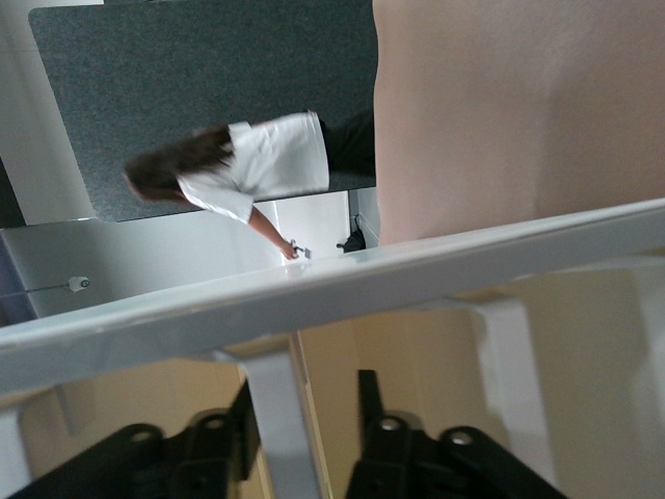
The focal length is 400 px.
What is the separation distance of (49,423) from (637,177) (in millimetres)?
227

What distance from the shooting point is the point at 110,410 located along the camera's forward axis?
132 mm

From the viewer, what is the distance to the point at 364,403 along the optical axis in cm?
13.5

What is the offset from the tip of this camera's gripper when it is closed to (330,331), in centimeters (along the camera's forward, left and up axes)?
(5.2, -0.8, 2.1)

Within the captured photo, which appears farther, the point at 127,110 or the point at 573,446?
the point at 127,110

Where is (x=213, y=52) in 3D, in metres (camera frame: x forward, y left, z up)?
(2.183, 0.667, 1.099)

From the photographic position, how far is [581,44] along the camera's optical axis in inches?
7.41

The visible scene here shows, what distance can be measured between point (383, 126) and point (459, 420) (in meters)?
0.424

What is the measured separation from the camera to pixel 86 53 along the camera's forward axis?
6.755 ft

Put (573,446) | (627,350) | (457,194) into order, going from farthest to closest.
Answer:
1. (457,194)
2. (573,446)
3. (627,350)

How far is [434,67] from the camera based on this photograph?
0.341 meters

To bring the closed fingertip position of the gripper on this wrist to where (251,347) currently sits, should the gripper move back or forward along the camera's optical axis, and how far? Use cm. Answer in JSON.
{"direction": "back", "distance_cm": 6.3}

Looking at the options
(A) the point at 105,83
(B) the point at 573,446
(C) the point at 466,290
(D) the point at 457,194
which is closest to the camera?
(C) the point at 466,290

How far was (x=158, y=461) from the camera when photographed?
0.351ft

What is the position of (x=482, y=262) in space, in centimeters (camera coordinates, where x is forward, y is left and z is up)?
(10.4, -3.8, -0.2)

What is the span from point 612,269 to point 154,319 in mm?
156

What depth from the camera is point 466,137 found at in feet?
1.008

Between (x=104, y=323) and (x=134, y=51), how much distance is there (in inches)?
97.68

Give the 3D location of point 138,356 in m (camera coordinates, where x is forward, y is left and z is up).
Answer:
(0.097, 0.048, -0.025)

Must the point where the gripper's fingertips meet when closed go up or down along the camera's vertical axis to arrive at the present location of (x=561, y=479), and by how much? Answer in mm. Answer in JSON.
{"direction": "down", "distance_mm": 47}

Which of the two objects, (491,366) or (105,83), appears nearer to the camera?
(491,366)

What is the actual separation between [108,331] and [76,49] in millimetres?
2559

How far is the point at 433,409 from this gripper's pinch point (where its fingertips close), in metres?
0.053

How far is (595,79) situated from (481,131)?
0.103 m

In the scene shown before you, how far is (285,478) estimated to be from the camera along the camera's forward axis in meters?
0.104

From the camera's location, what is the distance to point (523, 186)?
0.814 ft

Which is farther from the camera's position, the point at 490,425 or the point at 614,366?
the point at 614,366
